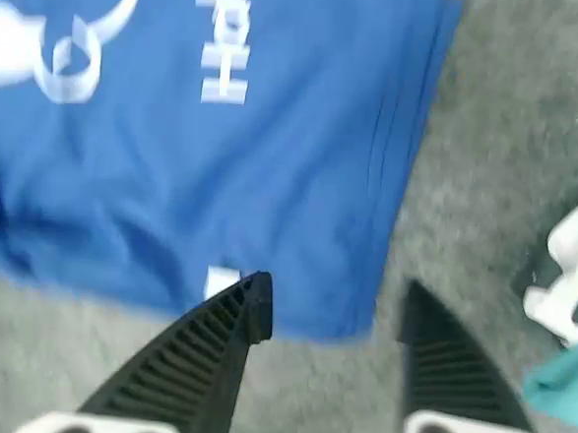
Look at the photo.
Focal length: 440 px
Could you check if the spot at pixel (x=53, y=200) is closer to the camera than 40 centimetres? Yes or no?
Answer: yes
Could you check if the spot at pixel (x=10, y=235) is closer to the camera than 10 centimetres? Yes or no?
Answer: no
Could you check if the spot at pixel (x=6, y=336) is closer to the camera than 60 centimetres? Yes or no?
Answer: yes
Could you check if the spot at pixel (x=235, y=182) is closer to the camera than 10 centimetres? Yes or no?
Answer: no
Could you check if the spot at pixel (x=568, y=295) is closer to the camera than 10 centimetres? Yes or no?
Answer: no
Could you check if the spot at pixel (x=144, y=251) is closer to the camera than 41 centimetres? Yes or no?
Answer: yes
